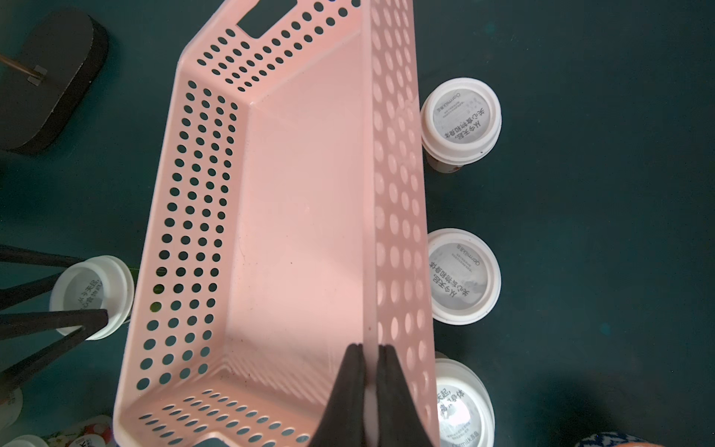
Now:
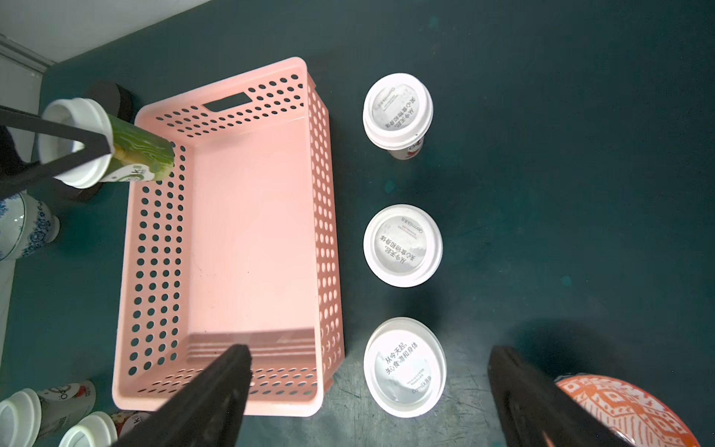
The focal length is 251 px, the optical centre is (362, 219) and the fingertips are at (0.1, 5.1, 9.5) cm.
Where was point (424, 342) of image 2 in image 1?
[472, 391]
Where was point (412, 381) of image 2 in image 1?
[455, 436]
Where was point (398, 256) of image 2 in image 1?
[448, 288]
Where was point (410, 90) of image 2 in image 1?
[480, 100]
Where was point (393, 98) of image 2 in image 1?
[456, 105]
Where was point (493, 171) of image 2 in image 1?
[541, 202]
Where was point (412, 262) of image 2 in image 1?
[465, 298]
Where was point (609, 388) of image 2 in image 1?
out of view
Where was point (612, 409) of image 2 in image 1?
out of view
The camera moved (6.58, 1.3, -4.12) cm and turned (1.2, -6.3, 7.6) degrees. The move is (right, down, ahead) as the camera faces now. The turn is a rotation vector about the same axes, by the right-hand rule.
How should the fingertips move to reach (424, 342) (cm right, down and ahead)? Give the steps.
Same point in image 1: (472, 391)
Lens distortion: small
Without the rotation = (472, 391) rotated by (-1.2, 6.3, -7.6) degrees = (533, 391)
Disparity in x = 533 - 424 = 109 px
Pixels from centre = 533 - 362 = 171 px
Depth = (focal length * move right - pixels from centre * move ahead) / disparity = (251 * 6.58 - 171 * (-4.12)) / 109 = (1651.58 - (-704.52)) / 109 = 2356.1 / 109 = 21.6 cm
Right of the camera ≈ 5.3 cm
Down from the camera ≈ 10.0 cm
Offset = (right, down, depth) - fingertips = (5.3, 10.0, 21.6) - (0.1, 5.1, 9.5) = (5.2, 4.9, 12.1) cm
Would closing now pinch that exact spot? no
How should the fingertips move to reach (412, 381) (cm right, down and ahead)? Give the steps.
Same point in image 1: (455, 436)
Lens distortion: small
Without the rotation = (455, 436) rotated by (-1.2, 6.3, -7.6) degrees = (521, 441)
Disparity in x = 521 - 412 = 109 px
Pixels from centre = 521 - 362 = 159 px
Depth = (focal length * move right - pixels from centre * move ahead) / disparity = (251 * 6.58 - 159 * (-4.12)) / 109 = (1651.58 - (-655.08)) / 109 = 2306.66 / 109 = 21.2 cm
Right of the camera ≈ 4.2 cm
Down from the camera ≈ 12.9 cm
Offset = (right, down, depth) - fingertips = (4.2, 12.9, 21.2) - (0.1, 5.1, 9.5) = (4.1, 7.8, 11.7) cm
Would closing now pinch that exact spot? no
